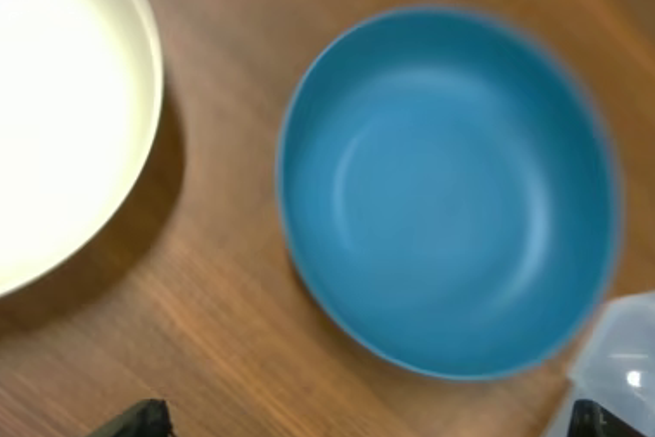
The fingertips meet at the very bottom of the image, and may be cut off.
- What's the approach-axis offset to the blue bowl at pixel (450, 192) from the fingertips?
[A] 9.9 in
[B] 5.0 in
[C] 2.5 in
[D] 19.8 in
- A
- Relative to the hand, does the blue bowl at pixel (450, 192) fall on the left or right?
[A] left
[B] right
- B
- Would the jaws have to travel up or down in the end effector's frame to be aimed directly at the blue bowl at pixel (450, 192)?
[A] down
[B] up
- A
